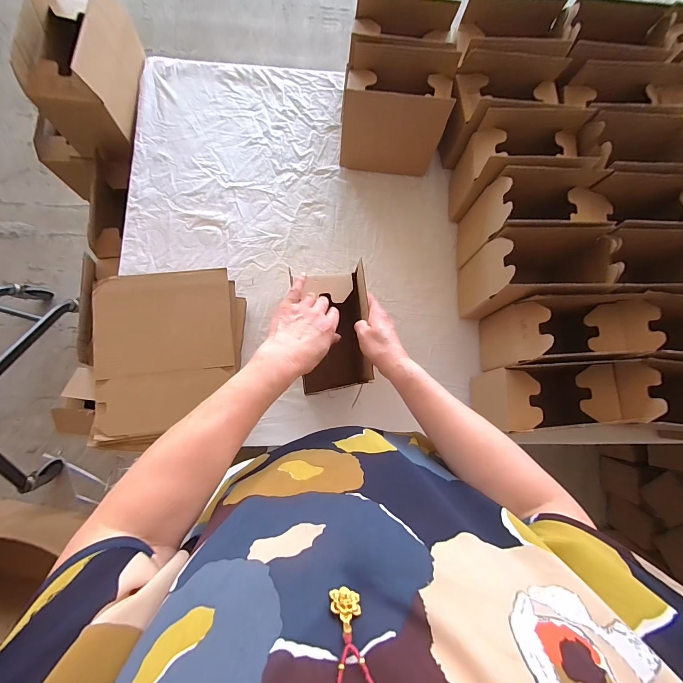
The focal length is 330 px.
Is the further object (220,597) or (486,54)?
(486,54)

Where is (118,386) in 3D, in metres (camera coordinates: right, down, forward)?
(-0.392, 0.079, 0.584)

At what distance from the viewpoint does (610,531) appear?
47.86 inches

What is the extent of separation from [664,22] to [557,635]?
1068 mm

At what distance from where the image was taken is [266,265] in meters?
0.682

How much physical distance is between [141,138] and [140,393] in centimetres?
53.7

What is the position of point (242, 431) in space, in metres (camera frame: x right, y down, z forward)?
(-0.103, 0.094, 0.344)

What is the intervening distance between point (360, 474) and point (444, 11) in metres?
0.832

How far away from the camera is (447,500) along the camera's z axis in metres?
0.302

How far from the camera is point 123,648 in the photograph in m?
0.191

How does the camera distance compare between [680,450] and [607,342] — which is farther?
[680,450]

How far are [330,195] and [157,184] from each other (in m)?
0.359

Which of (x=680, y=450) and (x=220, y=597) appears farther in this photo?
(x=680, y=450)

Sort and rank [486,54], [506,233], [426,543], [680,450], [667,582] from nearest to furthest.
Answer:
[426,543] < [667,582] < [506,233] < [486,54] < [680,450]

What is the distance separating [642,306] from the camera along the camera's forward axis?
57.1 cm

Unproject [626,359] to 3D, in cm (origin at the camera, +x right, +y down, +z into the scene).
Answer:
(46.0, 2.9, 53.4)

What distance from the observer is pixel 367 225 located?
71.8 centimetres

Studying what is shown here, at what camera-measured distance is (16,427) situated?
4.224 feet

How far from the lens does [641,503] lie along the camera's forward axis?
1.185 metres

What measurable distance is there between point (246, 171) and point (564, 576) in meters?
0.802

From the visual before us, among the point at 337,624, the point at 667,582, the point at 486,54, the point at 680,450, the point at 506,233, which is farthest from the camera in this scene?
the point at 680,450

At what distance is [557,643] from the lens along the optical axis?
6.49 inches

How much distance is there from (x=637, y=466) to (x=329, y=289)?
1386 millimetres
